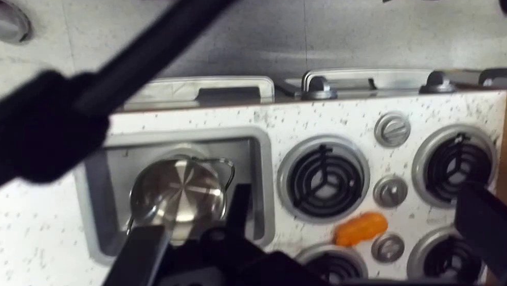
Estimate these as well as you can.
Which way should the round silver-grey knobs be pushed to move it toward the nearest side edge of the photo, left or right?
right

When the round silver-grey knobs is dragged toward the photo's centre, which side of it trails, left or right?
right

